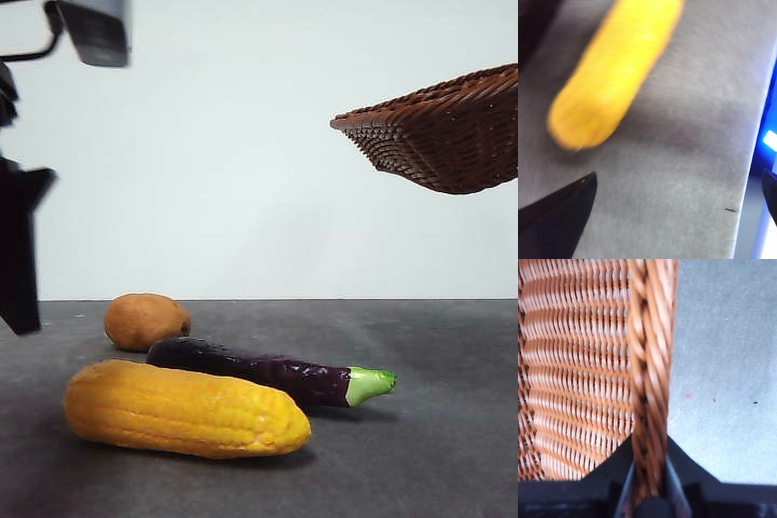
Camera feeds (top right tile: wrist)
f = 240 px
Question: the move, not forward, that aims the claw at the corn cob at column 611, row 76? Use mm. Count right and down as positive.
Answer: [-45, -48]

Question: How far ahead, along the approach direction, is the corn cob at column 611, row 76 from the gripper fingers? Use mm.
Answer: 48

